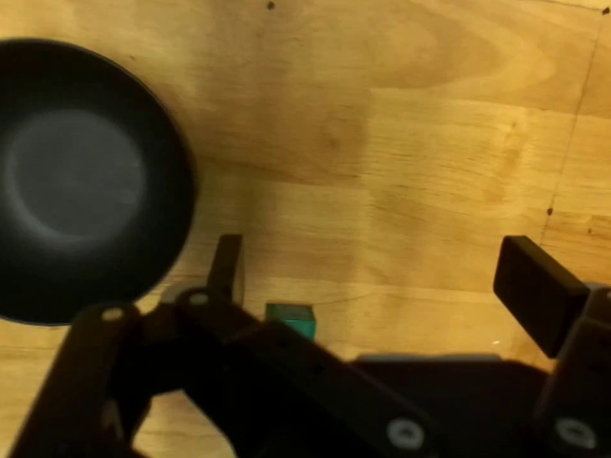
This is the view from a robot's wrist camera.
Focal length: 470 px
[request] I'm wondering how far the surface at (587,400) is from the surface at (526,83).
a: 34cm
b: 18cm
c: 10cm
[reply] a
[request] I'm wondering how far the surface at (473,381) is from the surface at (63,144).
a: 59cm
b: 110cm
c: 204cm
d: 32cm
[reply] d
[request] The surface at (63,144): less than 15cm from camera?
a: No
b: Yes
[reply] a
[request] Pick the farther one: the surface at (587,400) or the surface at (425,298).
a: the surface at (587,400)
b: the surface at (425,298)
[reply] b
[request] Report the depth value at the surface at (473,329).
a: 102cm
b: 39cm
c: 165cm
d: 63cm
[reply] b
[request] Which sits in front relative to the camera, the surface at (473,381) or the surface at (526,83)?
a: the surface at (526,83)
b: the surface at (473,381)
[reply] b
